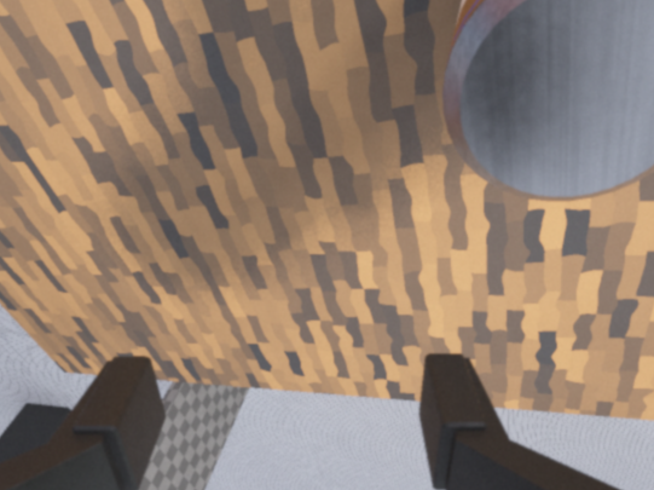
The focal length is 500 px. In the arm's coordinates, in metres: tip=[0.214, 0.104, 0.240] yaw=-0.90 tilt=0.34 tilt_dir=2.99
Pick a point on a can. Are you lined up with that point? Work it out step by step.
Can: at (580, 87)
Going straight down, the gripper lands at: (412, 58)
Error right in the picture: about 0.047 m
Error up in the picture: about 0.047 m (as if seen from straight overhead; perspective puts the point's pixel below the landing spot)
Picture right, in the arm's axes = (cos(yaw), sin(yaw)) = (cos(-0.90), sin(-0.90)) = (0.622, -0.783)
Picture up, in the arm's axes = (-sin(yaw), cos(yaw)) = (0.783, 0.622)
Move = error right * picture right + error up * picture up = 0.047 * (0.622, -0.783) + 0.047 * (0.783, 0.622) = (0.066, -0.008) m
Goal = tip + move = (0.214, 0.104) + (0.066, -0.008) = (0.280, 0.096) m
Length of the move = sqrt(0.066^2 + (-0.008)^2) = 0.066 m
Lined up (within 0.02 m)? 0.066 >= 0.02, so no
